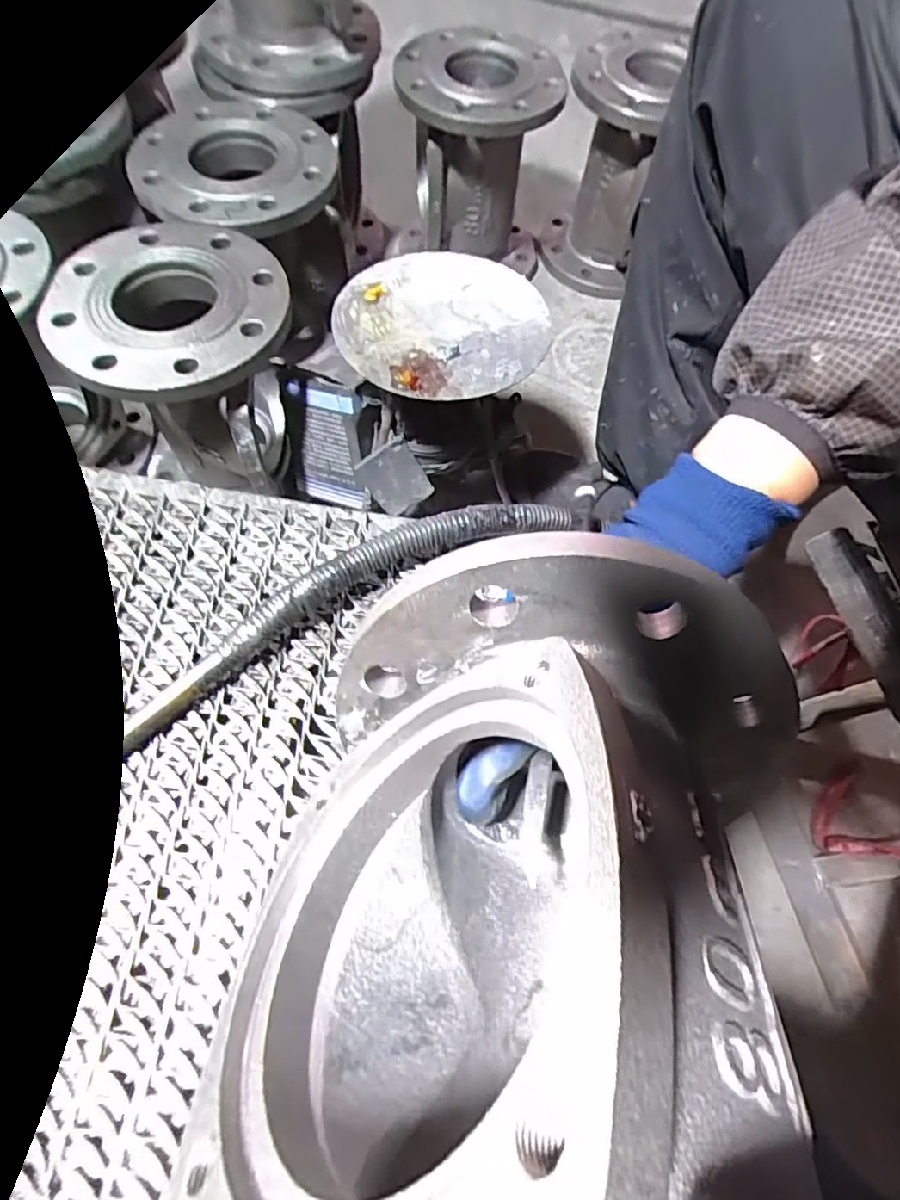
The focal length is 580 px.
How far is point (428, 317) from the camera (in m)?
0.46
